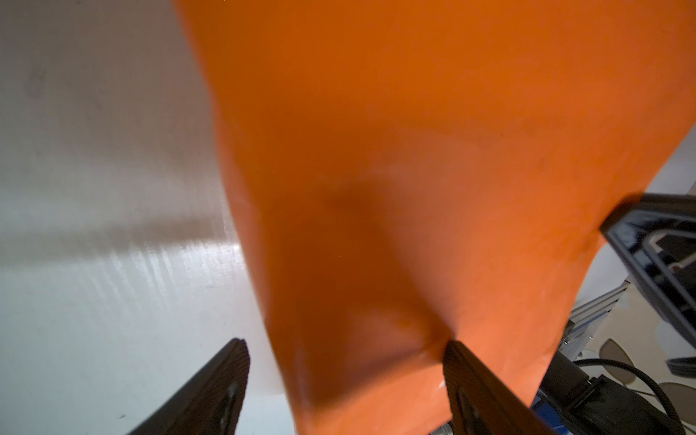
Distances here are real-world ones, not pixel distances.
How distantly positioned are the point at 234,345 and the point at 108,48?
0.327 ft

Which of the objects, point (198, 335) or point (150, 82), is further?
point (198, 335)

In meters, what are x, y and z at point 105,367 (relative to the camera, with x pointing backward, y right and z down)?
(-0.121, -0.120, 0.071)

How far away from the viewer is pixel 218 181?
10.5 centimetres

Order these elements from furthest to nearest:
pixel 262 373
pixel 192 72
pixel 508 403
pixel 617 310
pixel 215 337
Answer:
1. pixel 617 310
2. pixel 262 373
3. pixel 215 337
4. pixel 192 72
5. pixel 508 403

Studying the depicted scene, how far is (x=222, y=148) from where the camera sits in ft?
0.32

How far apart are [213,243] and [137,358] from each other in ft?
0.24

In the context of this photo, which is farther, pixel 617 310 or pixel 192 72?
pixel 617 310

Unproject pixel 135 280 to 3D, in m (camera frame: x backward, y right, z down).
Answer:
(-0.109, -0.095, 0.027)

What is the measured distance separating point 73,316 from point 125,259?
1.33 inches

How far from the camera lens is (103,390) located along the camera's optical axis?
12.6 centimetres

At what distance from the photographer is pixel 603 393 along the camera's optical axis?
0.34 m

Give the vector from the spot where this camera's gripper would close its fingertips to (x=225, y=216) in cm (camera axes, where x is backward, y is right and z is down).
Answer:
(-1.7, -5.6, -5.1)

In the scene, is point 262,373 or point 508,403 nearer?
point 508,403

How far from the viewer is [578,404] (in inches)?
13.46

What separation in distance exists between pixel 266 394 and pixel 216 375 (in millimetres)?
134

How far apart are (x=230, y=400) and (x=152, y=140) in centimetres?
9.2

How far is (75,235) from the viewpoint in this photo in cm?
9.2

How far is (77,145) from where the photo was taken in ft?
0.27

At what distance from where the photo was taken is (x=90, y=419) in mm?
130

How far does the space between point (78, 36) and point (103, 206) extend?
0.05 m

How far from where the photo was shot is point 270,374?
173mm

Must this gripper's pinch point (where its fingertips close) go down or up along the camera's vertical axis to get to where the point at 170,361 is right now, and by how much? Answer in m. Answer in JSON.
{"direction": "down", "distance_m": 0.025}

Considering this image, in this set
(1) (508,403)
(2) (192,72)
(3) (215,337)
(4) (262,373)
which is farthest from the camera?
(4) (262,373)

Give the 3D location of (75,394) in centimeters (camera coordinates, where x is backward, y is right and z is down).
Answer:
(-12.0, -13.5, 8.3)

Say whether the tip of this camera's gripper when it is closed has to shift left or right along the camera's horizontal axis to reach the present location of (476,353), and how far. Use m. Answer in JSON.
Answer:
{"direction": "right", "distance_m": 0.062}

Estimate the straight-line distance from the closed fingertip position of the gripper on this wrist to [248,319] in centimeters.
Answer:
7.6
